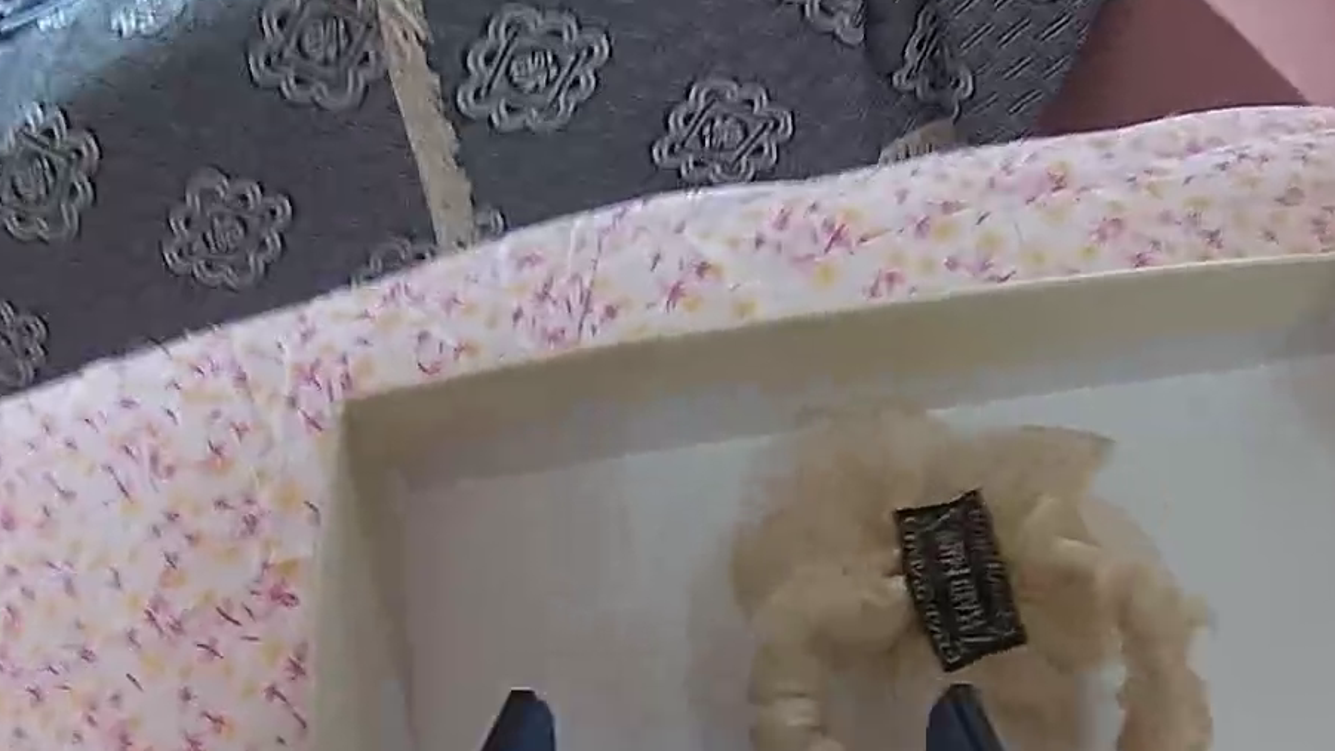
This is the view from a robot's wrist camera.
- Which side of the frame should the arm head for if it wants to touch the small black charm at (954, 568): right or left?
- Right
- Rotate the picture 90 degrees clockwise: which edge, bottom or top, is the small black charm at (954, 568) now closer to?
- Bottom
